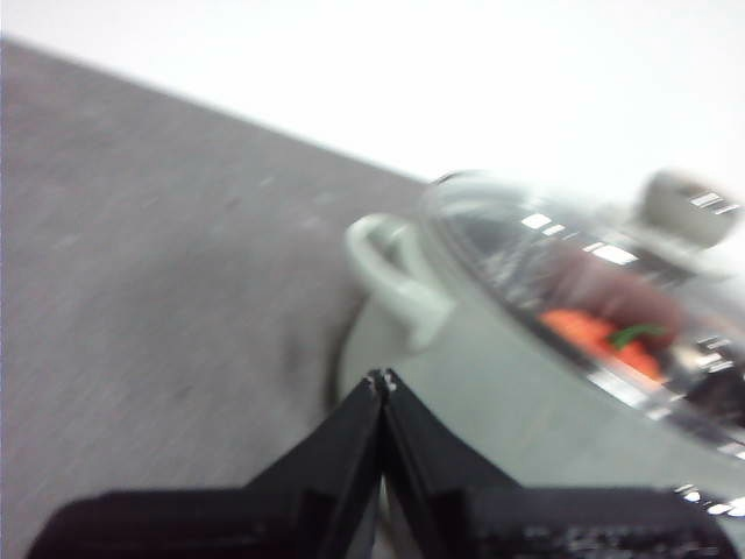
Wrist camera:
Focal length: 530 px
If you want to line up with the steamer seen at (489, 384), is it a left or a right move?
right
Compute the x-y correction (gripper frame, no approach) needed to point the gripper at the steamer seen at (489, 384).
right: 4.3 cm; down: 4.0 cm
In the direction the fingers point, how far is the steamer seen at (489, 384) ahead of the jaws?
roughly 6.6 cm
